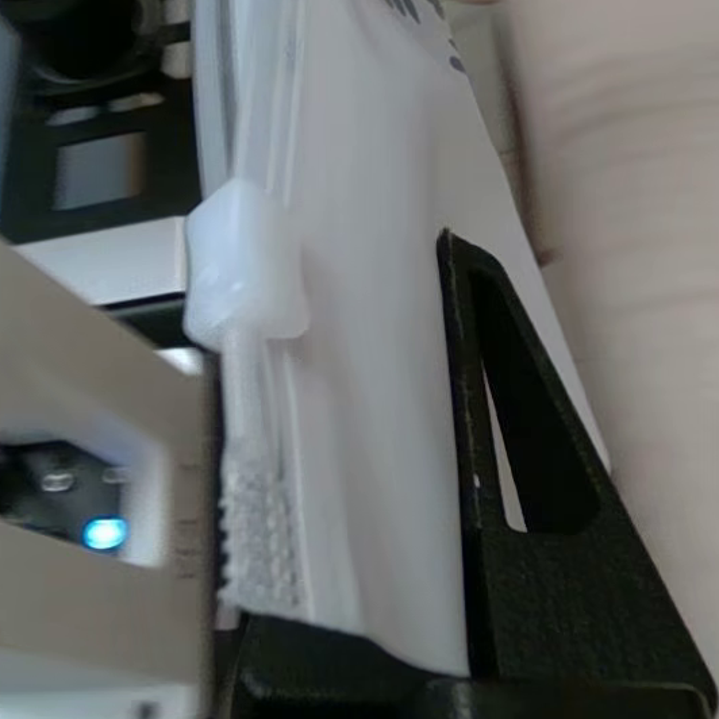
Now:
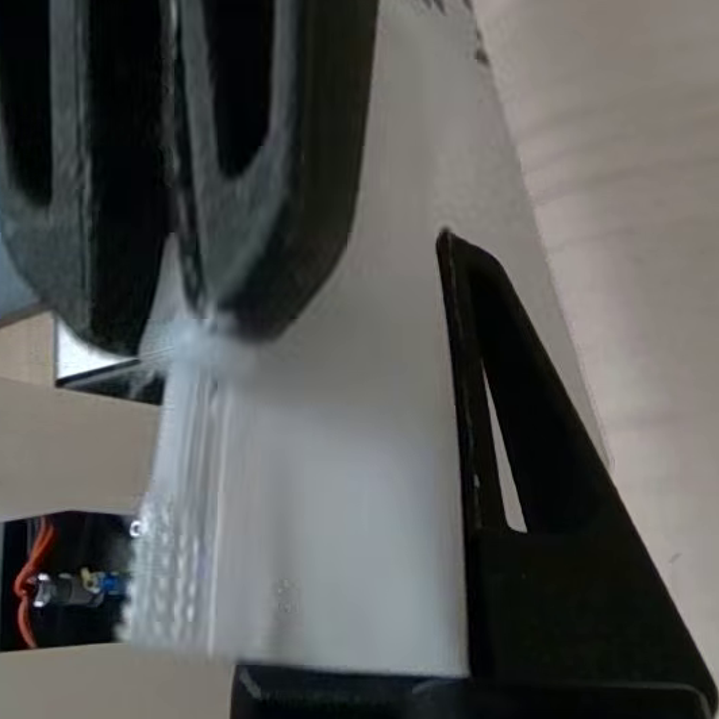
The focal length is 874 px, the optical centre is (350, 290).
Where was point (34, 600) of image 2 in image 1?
out of view
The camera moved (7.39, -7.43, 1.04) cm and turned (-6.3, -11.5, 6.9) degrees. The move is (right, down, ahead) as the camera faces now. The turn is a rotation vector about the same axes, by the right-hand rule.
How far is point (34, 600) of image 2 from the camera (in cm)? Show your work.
In image 1: out of view, so can't triangulate
Depth by eye ≈ 48.9 cm
